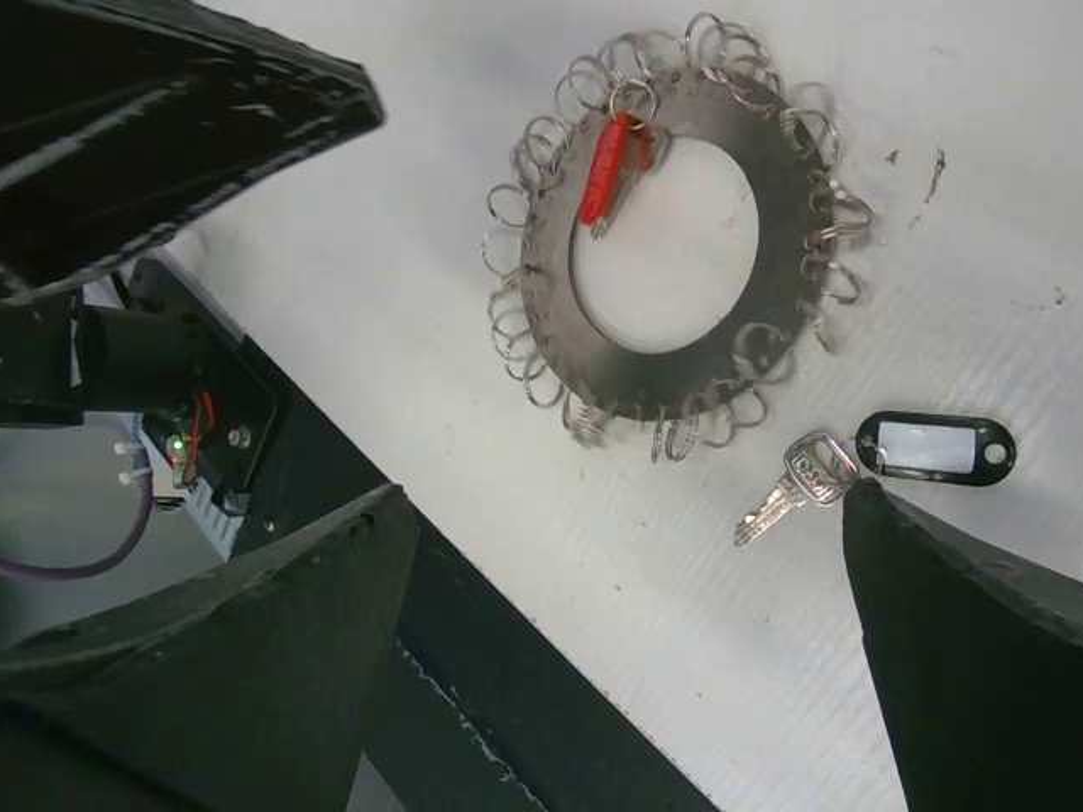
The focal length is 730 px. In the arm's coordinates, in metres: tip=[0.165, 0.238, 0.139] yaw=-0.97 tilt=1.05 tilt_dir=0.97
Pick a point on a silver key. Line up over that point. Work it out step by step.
Silver key: pixel (813, 482)
Spot straight below the gripper: (818, 482)
Error right in the image ≈ -0.001 m
Error up in the image ≈ 0.000 m
Image right, in the arm's axes = (cos(yaw), sin(yaw)) = (cos(-0.97), sin(-0.97)) = (0.565, -0.825)
Image up, in the arm's axes = (-sin(yaw), cos(yaw)) = (0.825, 0.565)
Move = error right × image right + error up × image up = -0.001 × (0.565, -0.825) + 0.000 × (0.825, 0.565) = (-0.001, 0.001) m
Goal = tip + move = (0.165, 0.238) + (-0.001, 0.001) = (0.164, 0.239) m
Length of the move = √((-0.001)² + 0.001²) = 0.001 m
Lined up before moving (within 0.02 m)? 0.001 < 0.02, so yes
